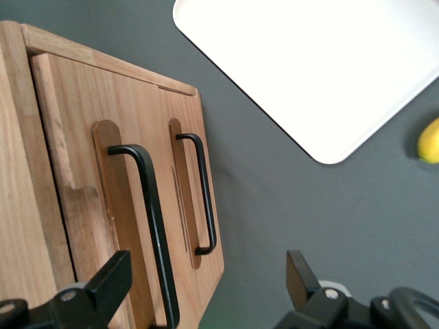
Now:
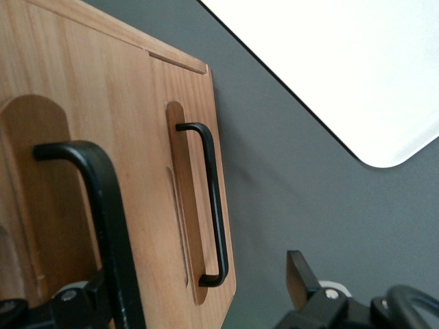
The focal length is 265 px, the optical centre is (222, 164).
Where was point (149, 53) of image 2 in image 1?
[158, 86]
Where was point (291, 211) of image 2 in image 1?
[265, 201]
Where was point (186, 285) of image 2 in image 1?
[186, 251]
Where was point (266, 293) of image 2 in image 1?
[248, 270]
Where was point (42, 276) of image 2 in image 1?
[113, 218]
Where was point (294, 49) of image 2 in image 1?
[262, 76]
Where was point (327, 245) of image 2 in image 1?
[294, 227]
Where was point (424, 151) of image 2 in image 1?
[359, 151]
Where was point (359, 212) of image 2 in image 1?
[316, 199]
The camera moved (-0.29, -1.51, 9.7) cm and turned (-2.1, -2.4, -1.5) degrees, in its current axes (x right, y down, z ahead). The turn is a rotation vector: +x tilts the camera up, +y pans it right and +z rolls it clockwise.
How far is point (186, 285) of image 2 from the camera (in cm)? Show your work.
Match in image 1: (186, 251)
Lens distortion: small
Corrected for the turn = (186, 251) rotated by (2.1, 2.4, 1.5) degrees = (195, 239)
Disparity in y = 239 - 285 = -46 px
Pixels from centre = 239 - 164 = 75 px
Depth = (focal length × move down - pixels from centre × move ahead) / disparity = (265 × (-1.51) - 75 × 9.7) / (-46) = (-400.15 - 727.5) / (-46) = -1127.65 / (-46) = 24.5 cm
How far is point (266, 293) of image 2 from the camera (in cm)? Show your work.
Match in image 1: (248, 270)
Lens distortion: small
Corrected for the turn = (248, 270) rotated by (2.1, 2.4, 1.5) degrees = (256, 260)
Disparity in y = 260 - 293 = -33 px
Pixels from centre = 260 - 164 = 96 px
Depth = (focal length × move down - pixels from centre × move ahead) / disparity = (265 × (-1.51) - 96 × 9.7) / (-33) = (-400.15 - 931.2) / (-33) = -1331.35 / (-33) = 40.3 cm
